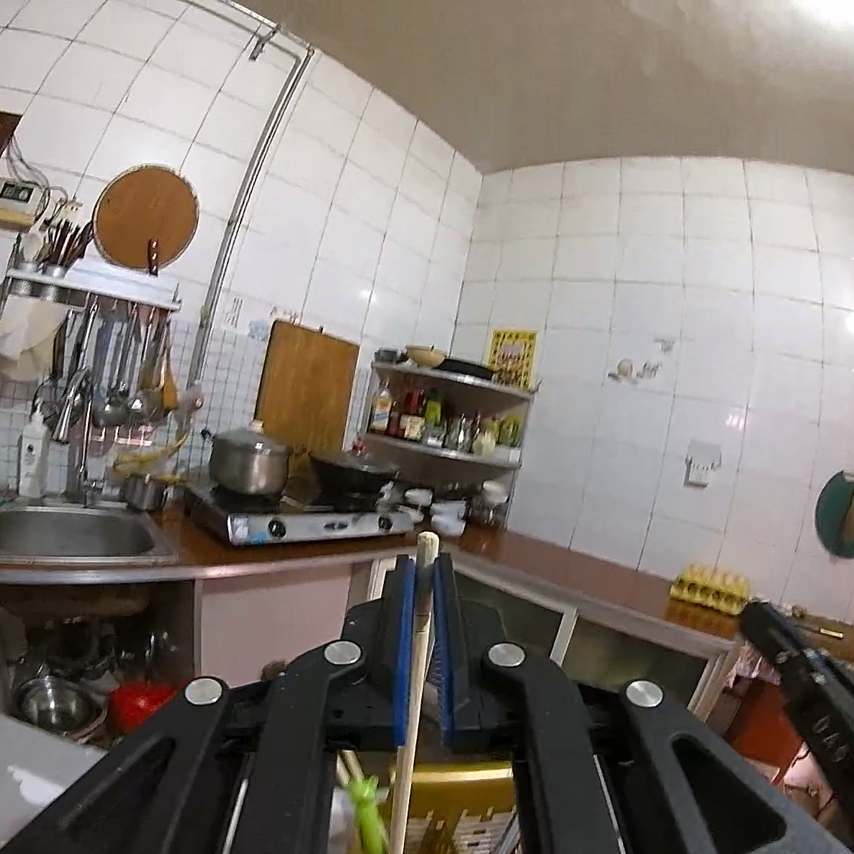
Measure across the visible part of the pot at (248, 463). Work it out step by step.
True size: about 19.3 cm
Edges: (243, 428), (255, 495)
Apparent size = sqrt((255 - 243)^2 + (495 - 428)^2) = 68 px
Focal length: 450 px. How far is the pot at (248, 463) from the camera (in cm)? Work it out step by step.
Depth = focal length * true size / apparent size = 450 * 19.3 / 68 = 127.7 cm
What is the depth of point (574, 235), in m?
1.923
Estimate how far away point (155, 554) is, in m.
0.878
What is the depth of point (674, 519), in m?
1.587
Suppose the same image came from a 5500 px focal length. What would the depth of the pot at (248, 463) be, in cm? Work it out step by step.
Depth = focal length * true size / apparent size = 5500 * 19.3 / 68 = 1561.0 cm
